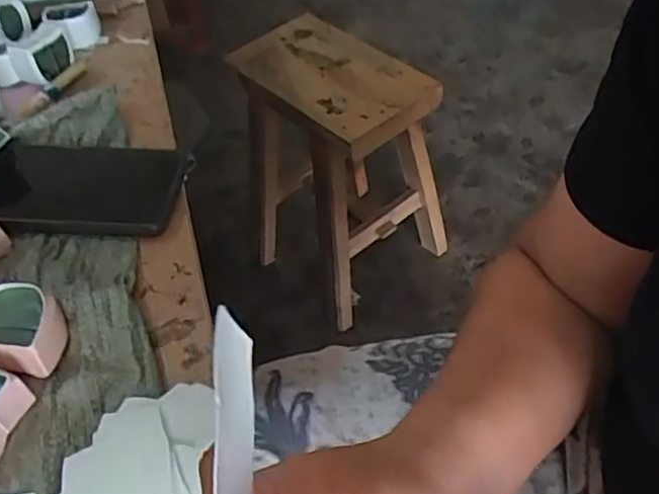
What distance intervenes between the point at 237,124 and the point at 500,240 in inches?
28.21

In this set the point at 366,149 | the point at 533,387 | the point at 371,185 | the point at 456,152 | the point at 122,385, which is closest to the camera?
the point at 533,387

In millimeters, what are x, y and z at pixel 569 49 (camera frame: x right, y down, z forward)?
(659, -542, 1696)

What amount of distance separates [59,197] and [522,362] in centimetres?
38.4

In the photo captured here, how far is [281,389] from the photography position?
479 mm

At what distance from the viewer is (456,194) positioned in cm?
138.2

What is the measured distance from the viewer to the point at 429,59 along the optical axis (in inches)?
67.46

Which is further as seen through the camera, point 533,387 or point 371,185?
point 371,185

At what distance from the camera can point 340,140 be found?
91.8 cm

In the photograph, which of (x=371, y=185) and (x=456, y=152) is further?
(x=456, y=152)

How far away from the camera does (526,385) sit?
0.306m

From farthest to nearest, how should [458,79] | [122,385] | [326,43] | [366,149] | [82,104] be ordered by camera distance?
[458,79]
[326,43]
[366,149]
[82,104]
[122,385]

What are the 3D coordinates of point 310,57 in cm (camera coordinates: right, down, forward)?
(-2.9, -30.5, 102.2)

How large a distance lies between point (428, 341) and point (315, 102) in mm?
540

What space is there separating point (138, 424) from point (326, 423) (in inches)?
6.54

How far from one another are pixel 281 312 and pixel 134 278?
81.6 cm

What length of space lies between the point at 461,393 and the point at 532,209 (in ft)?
3.739

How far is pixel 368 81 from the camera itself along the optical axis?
95.4 cm

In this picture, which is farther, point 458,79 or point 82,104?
point 458,79

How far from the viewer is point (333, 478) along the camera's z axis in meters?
0.208

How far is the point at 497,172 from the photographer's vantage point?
4.685ft

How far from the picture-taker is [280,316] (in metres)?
1.210

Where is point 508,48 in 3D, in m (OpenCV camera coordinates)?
(0.503, -0.556, 1.742)
